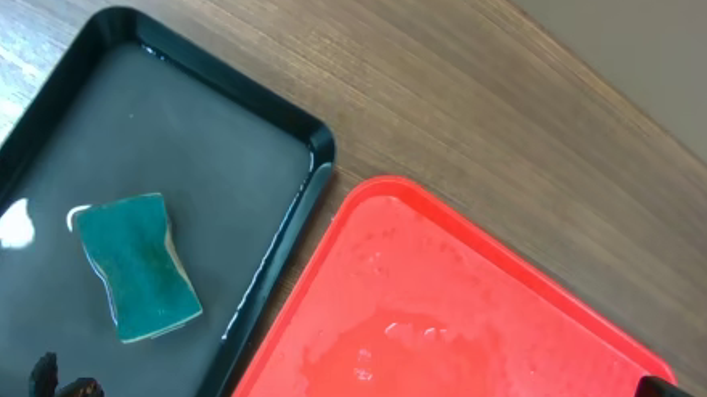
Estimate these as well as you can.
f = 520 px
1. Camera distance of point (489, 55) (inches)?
about 20.0 inches
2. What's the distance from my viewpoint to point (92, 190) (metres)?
about 0.364 metres
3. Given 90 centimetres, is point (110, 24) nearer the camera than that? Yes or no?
yes
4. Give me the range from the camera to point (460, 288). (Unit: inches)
about 17.8 inches
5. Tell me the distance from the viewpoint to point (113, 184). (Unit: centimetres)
about 37.0 centimetres
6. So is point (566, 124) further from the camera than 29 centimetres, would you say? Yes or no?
yes
